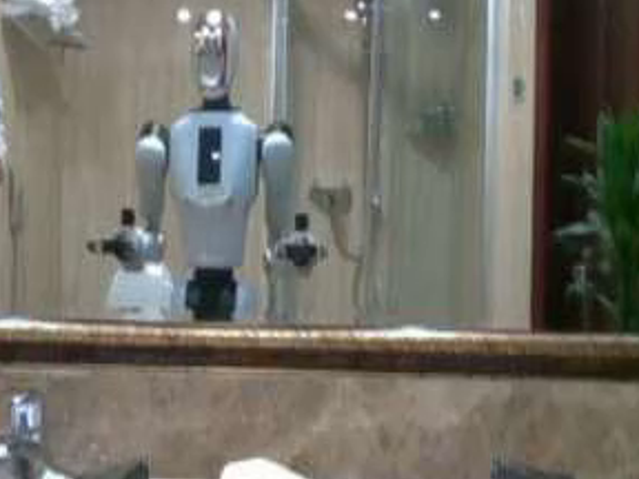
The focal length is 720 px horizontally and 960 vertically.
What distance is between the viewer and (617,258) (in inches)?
50.36

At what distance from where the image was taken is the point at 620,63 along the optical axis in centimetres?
197.8

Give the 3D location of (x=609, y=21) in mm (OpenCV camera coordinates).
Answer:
(808, -461, 2044)

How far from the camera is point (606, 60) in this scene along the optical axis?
2053 mm

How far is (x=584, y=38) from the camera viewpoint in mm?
2172

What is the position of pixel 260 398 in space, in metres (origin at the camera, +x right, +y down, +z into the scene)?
(-0.091, 0.179, 1.080)

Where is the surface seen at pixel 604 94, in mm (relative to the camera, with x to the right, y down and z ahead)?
(807, -312, 2073)

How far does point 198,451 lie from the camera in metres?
1.080

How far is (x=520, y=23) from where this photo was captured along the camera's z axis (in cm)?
251.0

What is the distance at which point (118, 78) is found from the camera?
3.547 meters

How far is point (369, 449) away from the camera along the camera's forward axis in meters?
1.085

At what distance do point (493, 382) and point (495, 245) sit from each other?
1.637 metres

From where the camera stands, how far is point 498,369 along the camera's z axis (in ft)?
3.567
